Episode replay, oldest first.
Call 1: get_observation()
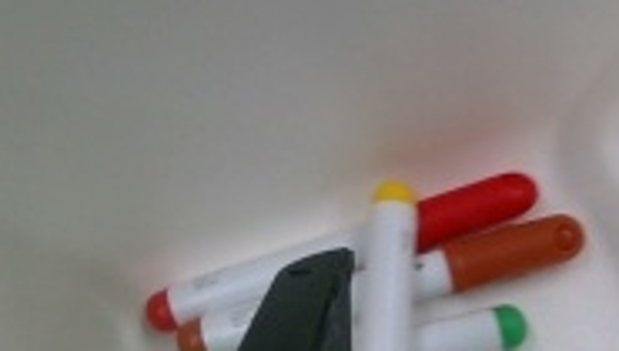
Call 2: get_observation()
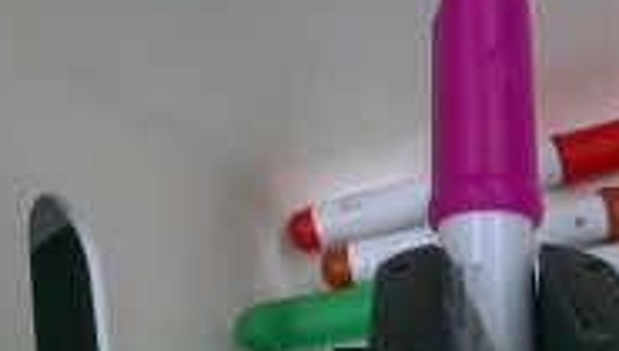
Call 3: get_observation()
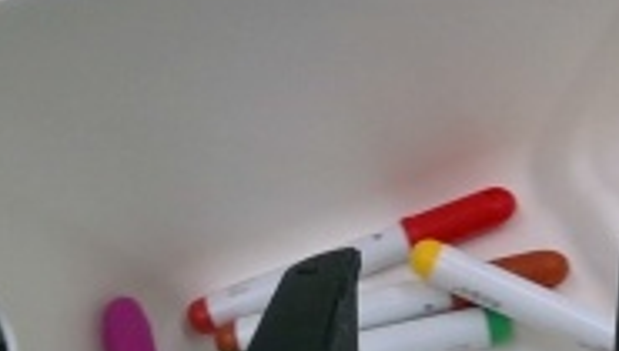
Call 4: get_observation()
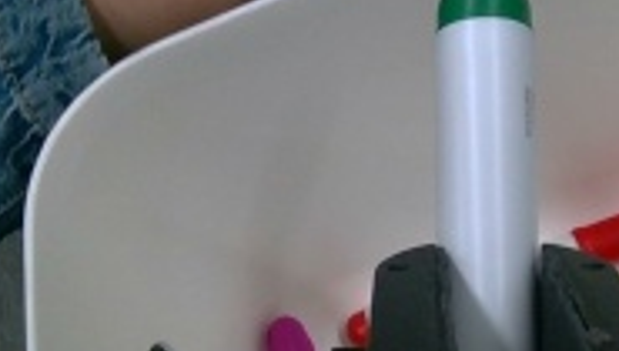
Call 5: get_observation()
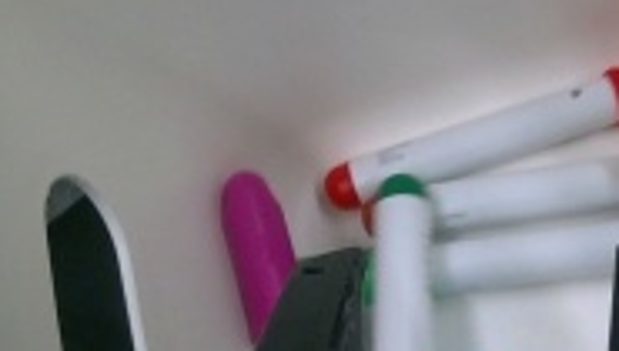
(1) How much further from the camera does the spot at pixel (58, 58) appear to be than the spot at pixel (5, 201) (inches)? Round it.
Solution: about 1 inch
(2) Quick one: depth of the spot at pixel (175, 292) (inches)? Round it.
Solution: about 6 inches
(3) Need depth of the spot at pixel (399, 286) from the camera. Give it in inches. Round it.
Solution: about 7 inches
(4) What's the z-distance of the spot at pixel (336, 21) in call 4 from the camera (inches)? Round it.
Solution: about 7 inches
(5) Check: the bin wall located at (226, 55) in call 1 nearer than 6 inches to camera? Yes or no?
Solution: no
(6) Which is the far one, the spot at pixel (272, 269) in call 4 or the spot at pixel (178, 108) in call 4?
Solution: the spot at pixel (272, 269) in call 4
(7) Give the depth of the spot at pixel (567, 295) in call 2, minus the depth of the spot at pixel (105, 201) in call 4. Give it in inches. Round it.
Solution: -4 inches
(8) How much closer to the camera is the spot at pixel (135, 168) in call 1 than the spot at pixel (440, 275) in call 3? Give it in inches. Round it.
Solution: 2 inches
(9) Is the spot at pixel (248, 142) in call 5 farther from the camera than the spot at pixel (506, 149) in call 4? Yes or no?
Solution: yes
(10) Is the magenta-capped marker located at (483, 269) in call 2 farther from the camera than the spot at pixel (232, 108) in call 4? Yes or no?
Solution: no
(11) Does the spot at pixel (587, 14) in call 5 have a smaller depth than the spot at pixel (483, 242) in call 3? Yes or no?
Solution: yes
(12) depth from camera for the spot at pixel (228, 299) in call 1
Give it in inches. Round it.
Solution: about 9 inches
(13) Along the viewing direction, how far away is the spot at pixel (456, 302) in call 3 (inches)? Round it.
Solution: about 10 inches
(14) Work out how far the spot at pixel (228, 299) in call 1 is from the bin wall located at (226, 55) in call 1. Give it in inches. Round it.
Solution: about 3 inches
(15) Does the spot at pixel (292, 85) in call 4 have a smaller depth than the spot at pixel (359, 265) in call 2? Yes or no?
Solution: yes
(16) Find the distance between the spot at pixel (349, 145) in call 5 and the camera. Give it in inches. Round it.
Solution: about 9 inches
